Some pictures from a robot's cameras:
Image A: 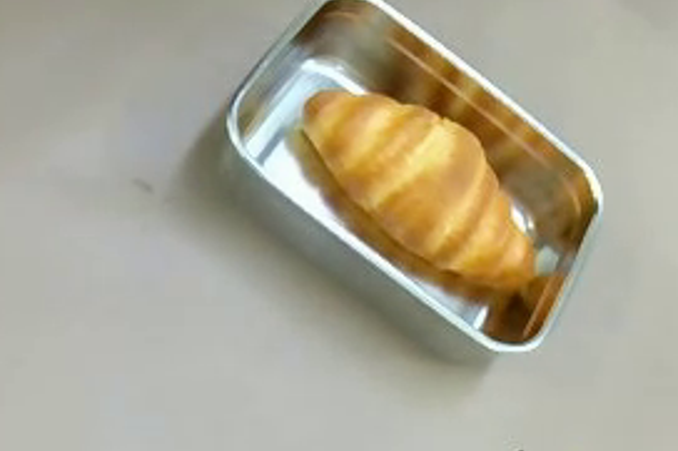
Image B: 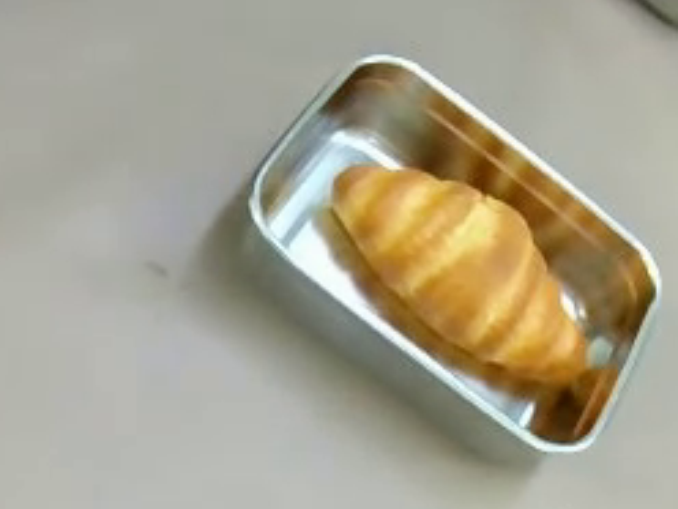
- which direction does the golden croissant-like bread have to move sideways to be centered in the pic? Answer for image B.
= left
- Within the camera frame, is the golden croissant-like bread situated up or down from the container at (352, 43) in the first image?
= down
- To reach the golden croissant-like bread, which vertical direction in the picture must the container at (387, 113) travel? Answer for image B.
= down
